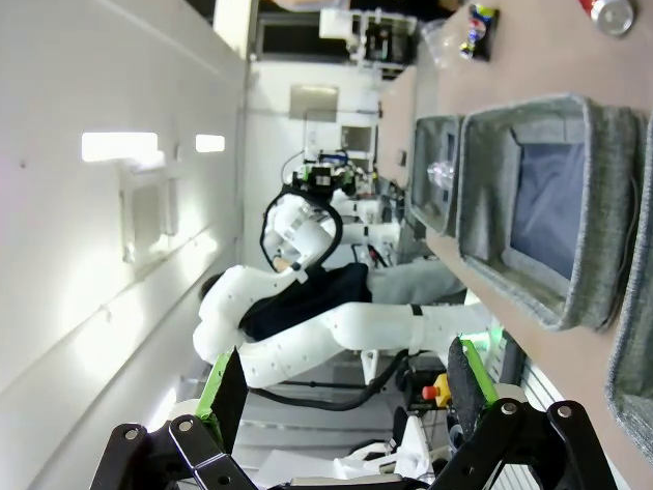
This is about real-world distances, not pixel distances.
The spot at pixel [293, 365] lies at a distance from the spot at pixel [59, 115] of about 6 ft.
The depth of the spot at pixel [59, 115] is 5 ft.
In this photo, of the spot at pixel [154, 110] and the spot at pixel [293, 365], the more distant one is the spot at pixel [154, 110].
